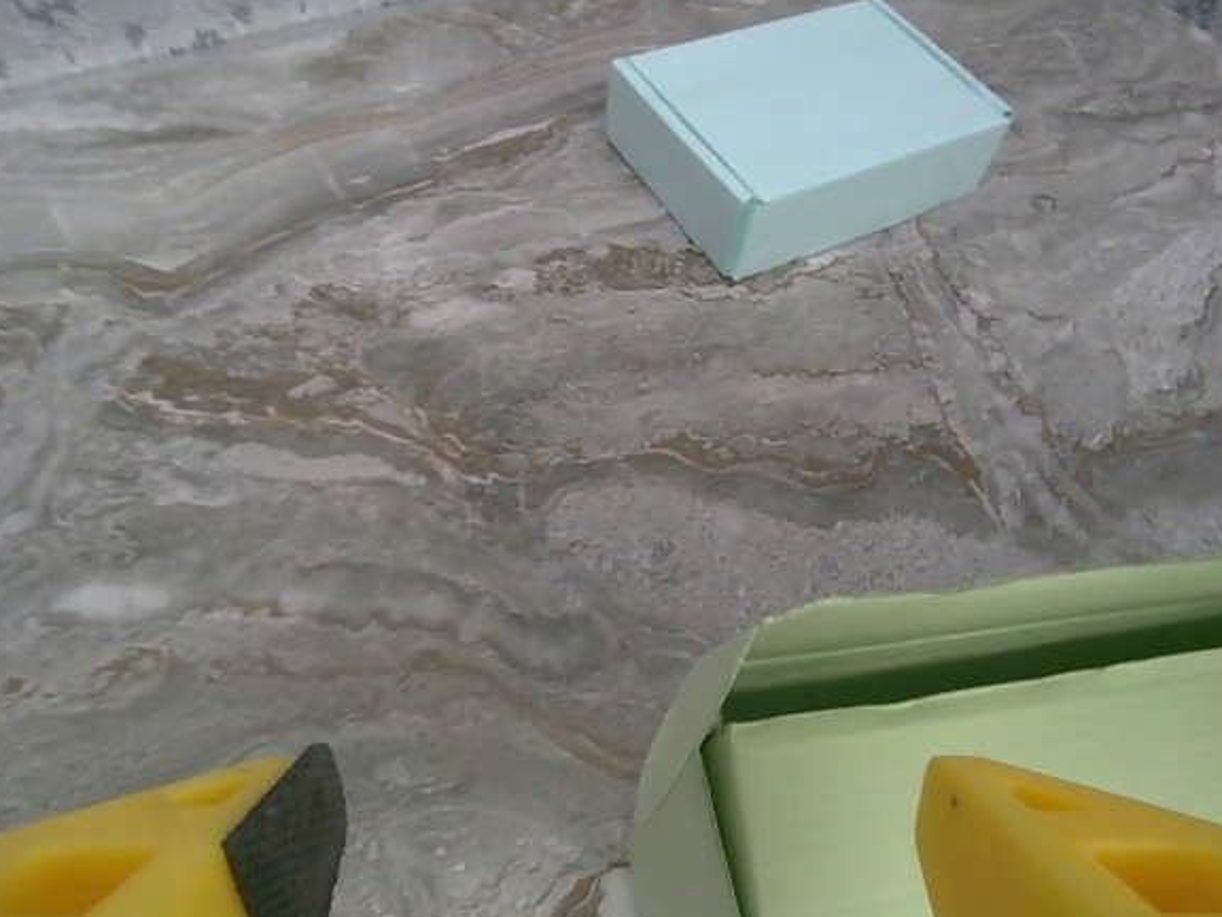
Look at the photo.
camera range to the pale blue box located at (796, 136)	34.5 centimetres.
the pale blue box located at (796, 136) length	16.1 centimetres.
